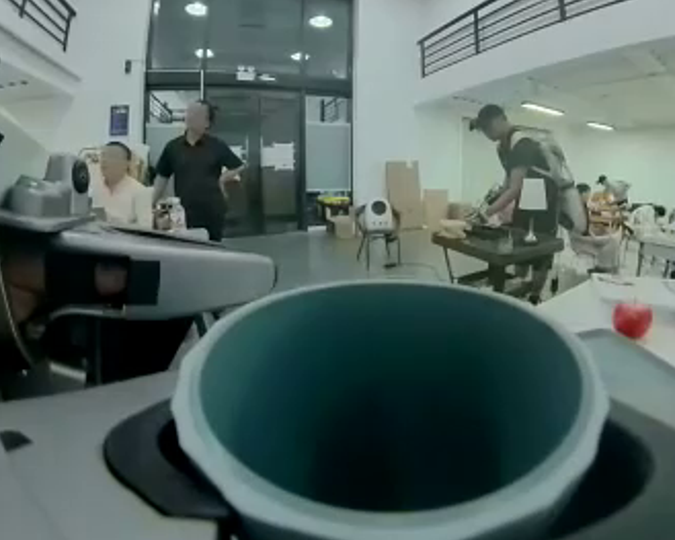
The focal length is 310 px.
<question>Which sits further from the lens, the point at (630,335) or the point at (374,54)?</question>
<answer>The point at (374,54)</answer>
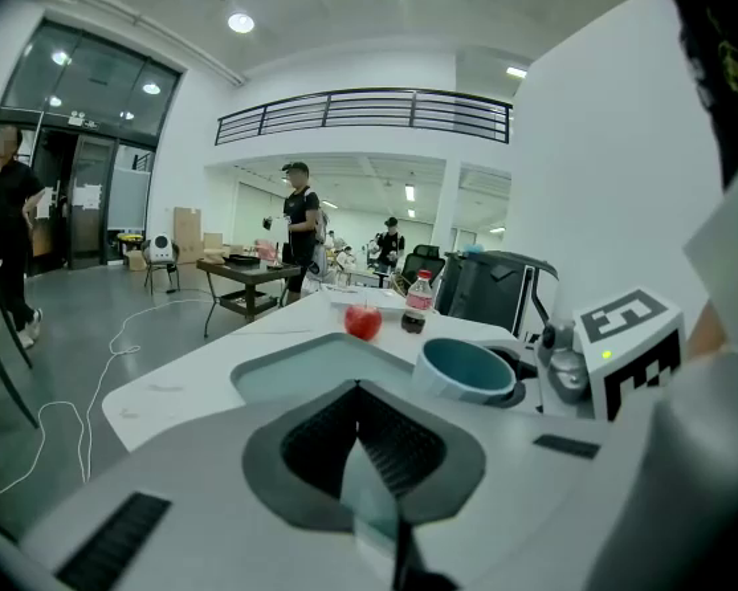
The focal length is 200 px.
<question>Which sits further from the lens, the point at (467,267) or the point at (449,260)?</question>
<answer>The point at (449,260)</answer>
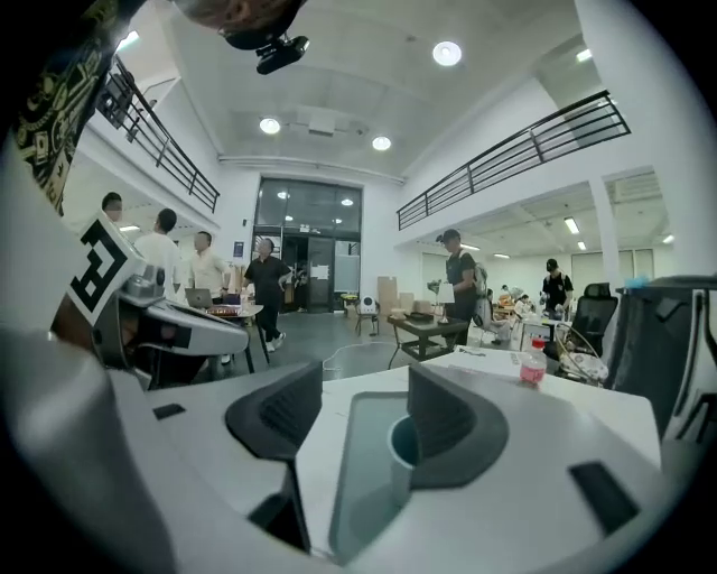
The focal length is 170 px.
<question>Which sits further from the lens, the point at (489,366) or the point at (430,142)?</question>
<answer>The point at (430,142)</answer>
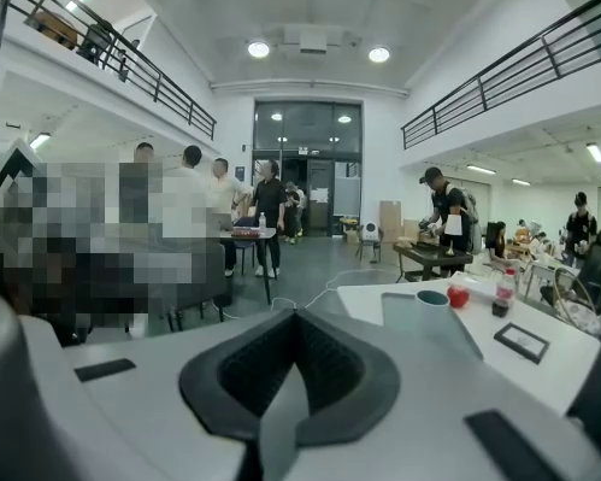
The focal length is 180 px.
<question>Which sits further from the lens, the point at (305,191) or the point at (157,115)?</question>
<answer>The point at (305,191)</answer>
